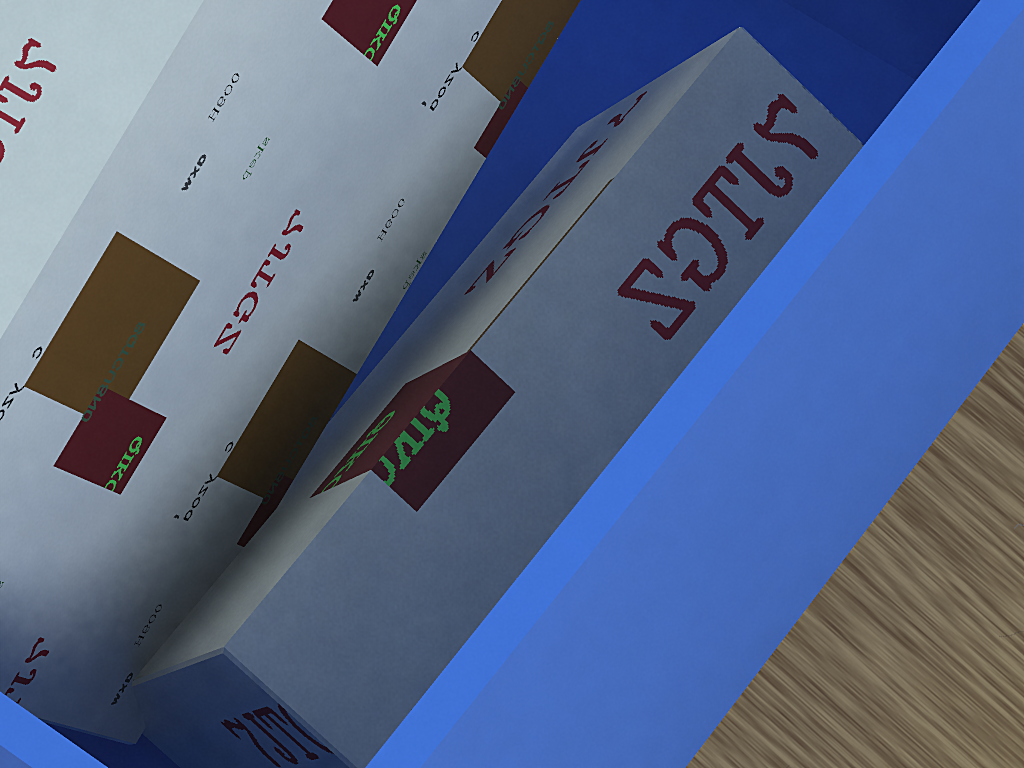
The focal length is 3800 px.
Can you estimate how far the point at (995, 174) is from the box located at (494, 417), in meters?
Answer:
0.110m
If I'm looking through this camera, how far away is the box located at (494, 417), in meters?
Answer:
0.743m
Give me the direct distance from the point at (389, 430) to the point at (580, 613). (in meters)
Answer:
0.101m
